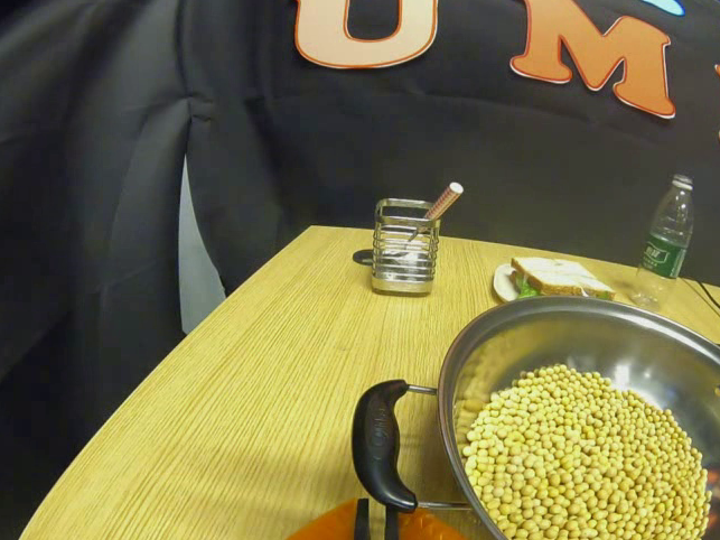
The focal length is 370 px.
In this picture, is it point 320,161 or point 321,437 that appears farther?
point 320,161

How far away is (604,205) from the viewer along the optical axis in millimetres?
588

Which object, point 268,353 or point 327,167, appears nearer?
point 268,353

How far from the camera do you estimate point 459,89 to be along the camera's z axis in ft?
1.952

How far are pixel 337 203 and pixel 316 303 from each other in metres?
0.438

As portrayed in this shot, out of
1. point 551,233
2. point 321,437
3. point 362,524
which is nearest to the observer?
point 362,524

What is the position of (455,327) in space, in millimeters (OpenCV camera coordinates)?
(95, 63, 342)

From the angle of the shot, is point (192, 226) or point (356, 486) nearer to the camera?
point (356, 486)

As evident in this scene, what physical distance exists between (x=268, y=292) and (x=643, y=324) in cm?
39.4

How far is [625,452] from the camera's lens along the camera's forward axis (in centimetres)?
17.2

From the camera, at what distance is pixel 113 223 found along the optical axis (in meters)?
0.541

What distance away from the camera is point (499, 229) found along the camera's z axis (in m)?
0.696

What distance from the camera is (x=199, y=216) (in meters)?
0.752

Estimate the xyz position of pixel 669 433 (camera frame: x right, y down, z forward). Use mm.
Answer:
(255, 136, 180)

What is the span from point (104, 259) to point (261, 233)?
0.368m

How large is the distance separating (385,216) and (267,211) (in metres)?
0.464

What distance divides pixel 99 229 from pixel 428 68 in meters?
0.686

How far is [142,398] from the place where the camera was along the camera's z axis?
0.229 m

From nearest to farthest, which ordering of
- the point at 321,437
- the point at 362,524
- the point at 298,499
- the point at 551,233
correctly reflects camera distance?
the point at 362,524
the point at 298,499
the point at 321,437
the point at 551,233

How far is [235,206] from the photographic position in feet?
2.518

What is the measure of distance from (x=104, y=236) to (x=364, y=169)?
1.721 ft

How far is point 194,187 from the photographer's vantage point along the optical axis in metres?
0.724

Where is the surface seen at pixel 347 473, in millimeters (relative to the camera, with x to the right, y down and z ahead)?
(-9, 137, 182)
